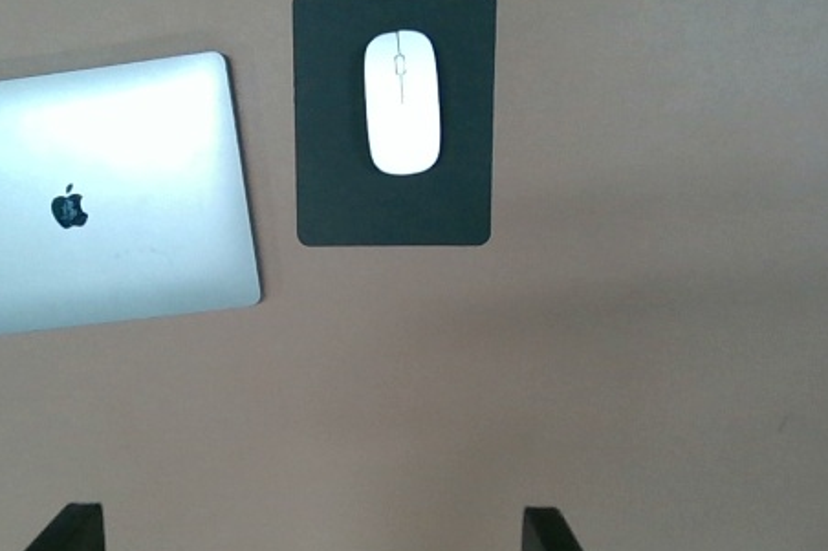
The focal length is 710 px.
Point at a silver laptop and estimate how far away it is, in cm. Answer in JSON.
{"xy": [68, 198], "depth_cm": 59.7}
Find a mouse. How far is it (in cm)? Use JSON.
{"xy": [402, 107], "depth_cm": 56.6}
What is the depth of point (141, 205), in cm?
59.7
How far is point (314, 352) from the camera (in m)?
0.628
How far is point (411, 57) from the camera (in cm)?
56.0
